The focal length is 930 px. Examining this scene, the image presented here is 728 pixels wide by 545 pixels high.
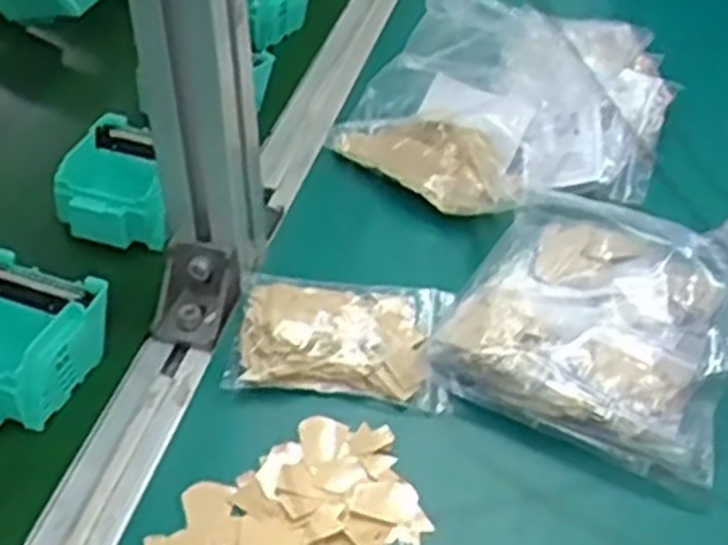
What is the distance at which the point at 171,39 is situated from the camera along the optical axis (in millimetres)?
425

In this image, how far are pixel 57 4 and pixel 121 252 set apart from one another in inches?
10.68

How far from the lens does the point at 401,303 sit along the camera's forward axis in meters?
0.507

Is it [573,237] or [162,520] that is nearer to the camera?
[162,520]

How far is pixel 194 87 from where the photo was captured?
0.438m

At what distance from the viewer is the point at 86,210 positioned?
54.9cm

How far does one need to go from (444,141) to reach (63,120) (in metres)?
0.276

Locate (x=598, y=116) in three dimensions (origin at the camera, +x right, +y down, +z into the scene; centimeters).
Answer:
(15.2, -10.1, 59.4)

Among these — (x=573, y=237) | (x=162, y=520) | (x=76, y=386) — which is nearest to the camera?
(x=162, y=520)

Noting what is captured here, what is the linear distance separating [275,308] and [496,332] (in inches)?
4.61

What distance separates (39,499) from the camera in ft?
1.480

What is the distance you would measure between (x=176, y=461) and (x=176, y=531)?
0.037m

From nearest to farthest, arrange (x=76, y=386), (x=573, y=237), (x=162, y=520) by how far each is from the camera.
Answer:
1. (x=162, y=520)
2. (x=76, y=386)
3. (x=573, y=237)

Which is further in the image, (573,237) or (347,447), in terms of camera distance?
(573,237)

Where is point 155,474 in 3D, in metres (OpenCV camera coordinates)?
(-0.098, 0.096, 0.443)

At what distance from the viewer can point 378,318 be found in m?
0.498

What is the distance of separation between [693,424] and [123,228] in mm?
333

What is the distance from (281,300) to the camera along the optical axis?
1.625 ft

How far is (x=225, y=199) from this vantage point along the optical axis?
0.483m

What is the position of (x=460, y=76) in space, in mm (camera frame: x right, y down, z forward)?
(66, -134, 632)

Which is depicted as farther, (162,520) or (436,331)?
(436,331)

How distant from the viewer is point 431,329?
497 mm

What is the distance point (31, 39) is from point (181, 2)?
1.287ft
